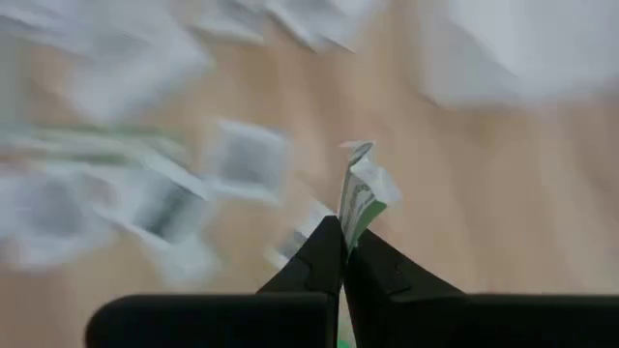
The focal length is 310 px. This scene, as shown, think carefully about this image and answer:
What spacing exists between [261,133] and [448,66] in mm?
170

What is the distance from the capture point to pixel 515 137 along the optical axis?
0.928ft

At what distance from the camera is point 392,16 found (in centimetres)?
26.7

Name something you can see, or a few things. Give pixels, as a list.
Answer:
- crumpled packet (361,193)

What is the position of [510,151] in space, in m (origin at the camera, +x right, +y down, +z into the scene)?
(0.171, -0.020, 0.280)

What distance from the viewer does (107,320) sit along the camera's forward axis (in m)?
0.036

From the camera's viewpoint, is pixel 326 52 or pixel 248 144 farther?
pixel 326 52

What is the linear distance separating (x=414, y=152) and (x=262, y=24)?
0.154m

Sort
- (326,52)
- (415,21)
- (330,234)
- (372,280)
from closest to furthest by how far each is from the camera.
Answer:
1. (372,280)
2. (330,234)
3. (326,52)
4. (415,21)

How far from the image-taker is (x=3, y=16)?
0.655 ft

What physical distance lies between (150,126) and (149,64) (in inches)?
1.71

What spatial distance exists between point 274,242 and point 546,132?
0.875 feet

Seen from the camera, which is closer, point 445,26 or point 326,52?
point 326,52

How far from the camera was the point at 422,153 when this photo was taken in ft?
0.850

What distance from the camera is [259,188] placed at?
0.225m

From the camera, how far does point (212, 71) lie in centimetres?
22.7

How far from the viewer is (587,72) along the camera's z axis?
0.245m

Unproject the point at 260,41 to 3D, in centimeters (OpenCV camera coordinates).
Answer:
(-4.2, -9.9, 23.8)
